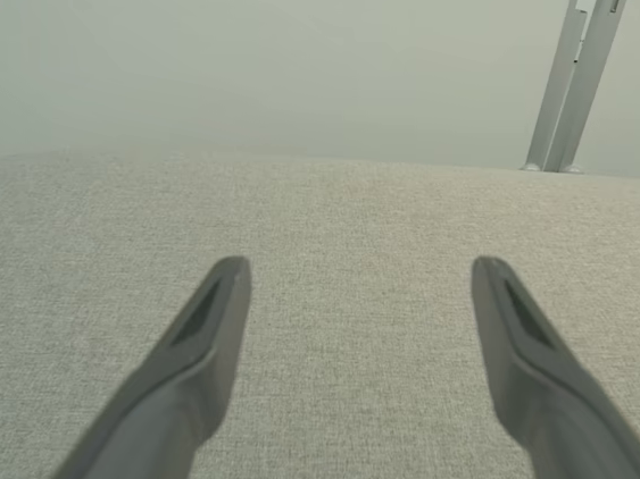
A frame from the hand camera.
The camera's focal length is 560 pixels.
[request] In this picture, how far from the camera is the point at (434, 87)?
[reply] approx. 777 mm
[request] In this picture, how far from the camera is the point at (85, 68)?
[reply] approx. 770 mm
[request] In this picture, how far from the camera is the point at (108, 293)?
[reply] approx. 317 mm
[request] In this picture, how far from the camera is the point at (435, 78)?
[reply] approx. 770 mm
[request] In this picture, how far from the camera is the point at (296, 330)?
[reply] approx. 294 mm
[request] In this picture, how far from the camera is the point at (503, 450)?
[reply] approx. 238 mm
